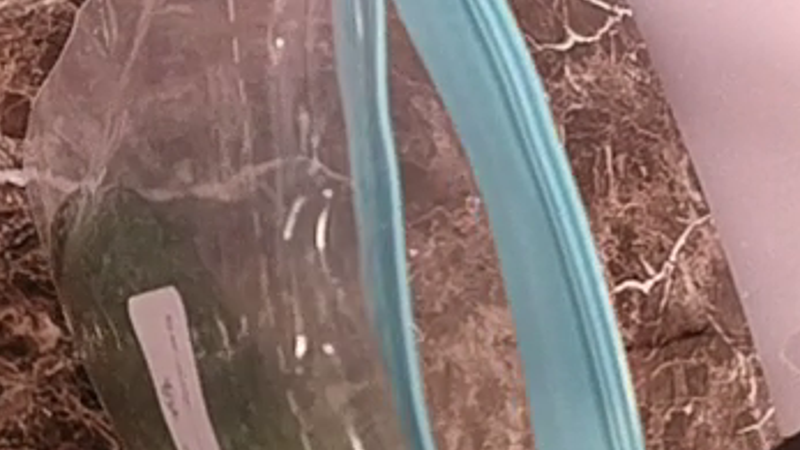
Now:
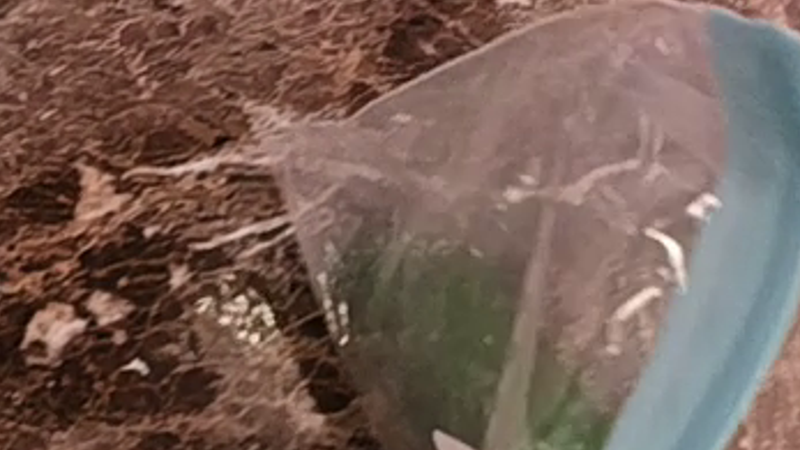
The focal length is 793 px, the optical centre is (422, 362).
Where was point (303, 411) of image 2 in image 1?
out of view
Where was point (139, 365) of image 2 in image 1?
out of view
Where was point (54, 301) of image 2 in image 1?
out of view
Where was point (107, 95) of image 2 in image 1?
out of view
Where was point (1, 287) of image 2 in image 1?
out of view
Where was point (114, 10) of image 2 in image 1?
out of view
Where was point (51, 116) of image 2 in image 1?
out of view
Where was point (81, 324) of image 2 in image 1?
out of view
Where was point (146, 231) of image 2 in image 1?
out of view
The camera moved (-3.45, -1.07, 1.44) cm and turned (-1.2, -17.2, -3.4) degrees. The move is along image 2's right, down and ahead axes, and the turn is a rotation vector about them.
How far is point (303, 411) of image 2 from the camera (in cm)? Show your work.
Match in image 1: out of view, so can't triangulate
Estimated depth ≈ 20.3 cm
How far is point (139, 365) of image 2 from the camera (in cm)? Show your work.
Match in image 1: out of view, so can't triangulate
Estimated depth ≈ 18.4 cm
